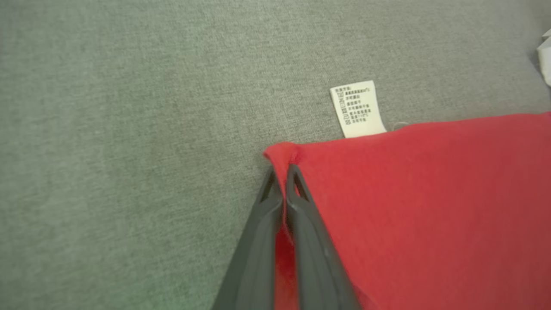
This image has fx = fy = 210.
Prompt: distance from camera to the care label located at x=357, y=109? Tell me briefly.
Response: From the lens, the care label located at x=357, y=109 is about 12.1cm away.

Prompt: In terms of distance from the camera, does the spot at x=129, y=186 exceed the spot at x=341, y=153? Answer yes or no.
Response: No.

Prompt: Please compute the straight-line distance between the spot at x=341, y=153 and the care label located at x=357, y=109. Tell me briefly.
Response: The straight-line distance between the spot at x=341, y=153 and the care label located at x=357, y=109 is 3.3cm.

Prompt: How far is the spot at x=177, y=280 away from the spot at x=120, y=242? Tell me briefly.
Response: A straight line from the spot at x=177, y=280 to the spot at x=120, y=242 would be 2.7cm long.

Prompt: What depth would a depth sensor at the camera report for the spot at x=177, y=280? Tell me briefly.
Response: The estimated depth of the spot at x=177, y=280 from the camera is 8.2cm.

